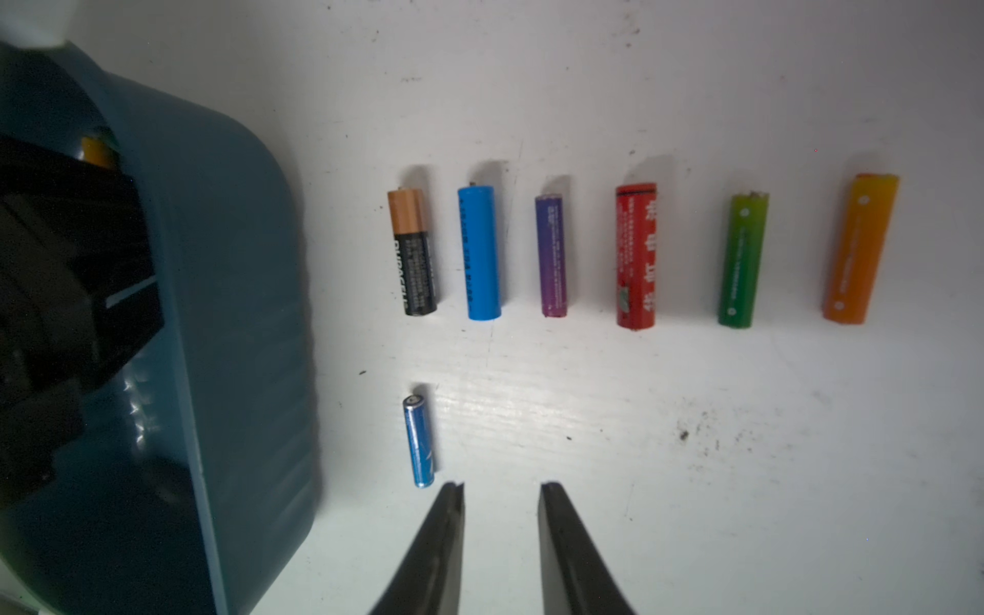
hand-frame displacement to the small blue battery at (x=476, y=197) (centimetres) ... left 0.7, up 6.5, forward 6.8
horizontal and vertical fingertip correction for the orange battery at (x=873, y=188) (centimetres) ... right 11.3, up 7.1
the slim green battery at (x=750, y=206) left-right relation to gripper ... right
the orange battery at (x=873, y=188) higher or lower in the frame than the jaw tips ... higher
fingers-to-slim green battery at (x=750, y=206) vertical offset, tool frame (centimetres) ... up 6.5
